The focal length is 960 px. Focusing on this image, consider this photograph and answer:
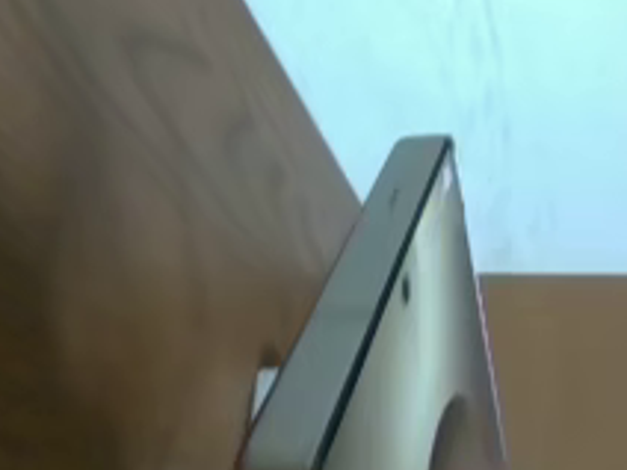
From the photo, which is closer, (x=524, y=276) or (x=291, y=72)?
(x=291, y=72)

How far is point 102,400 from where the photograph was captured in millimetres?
472

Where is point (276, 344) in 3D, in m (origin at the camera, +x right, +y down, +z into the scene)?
(-0.025, 0.080, 0.721)

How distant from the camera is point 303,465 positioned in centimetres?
8.9

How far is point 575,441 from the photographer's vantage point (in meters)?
0.963

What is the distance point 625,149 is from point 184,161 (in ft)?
1.255

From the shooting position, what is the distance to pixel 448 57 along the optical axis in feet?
2.167

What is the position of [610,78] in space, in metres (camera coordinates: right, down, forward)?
(0.211, -0.111, 0.657)

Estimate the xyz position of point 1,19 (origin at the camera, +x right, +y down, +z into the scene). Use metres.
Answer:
(-0.119, -0.083, 0.381)

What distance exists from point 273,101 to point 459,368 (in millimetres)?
559

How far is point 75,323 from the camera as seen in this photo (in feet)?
1.459

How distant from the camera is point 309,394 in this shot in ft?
0.323

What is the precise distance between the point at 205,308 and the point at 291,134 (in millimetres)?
192

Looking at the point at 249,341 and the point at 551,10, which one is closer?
the point at 551,10

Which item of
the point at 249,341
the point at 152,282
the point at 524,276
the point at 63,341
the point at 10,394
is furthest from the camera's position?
the point at 524,276

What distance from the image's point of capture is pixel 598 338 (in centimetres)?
99.5

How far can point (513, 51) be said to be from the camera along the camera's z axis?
0.641 meters

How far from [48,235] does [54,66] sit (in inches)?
2.81

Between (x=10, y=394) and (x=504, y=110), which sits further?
(x=504, y=110)

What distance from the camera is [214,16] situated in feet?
1.914

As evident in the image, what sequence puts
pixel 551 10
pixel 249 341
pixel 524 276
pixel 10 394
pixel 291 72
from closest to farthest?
pixel 10 394 < pixel 551 10 < pixel 249 341 < pixel 291 72 < pixel 524 276

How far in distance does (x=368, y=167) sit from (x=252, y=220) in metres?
0.224

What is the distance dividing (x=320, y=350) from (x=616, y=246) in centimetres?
90.8
